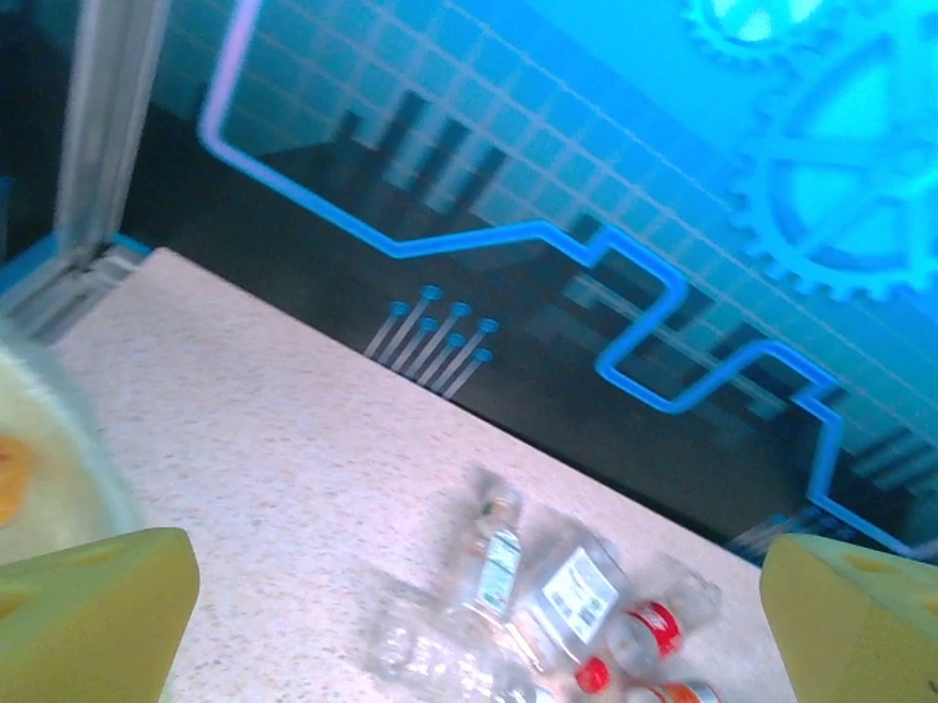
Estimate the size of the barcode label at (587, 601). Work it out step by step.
Real size ≈ 6.3 cm
Opposite edges: (560, 568), (602, 620)
Size in pixels = √((602 - 560)² + (620 - 568)²) = 67 px
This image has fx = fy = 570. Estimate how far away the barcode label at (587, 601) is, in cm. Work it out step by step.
Depth = focal length × real size / size in pixels = 570 × 6.3 / 67 = 53.6 cm
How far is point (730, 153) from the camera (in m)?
0.493
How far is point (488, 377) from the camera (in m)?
0.684
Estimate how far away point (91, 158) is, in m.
0.525
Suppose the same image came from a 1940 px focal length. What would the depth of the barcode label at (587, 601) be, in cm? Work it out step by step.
Depth = focal length × real size / size in pixels = 1940 × 6.3 / 67 = 182.4 cm
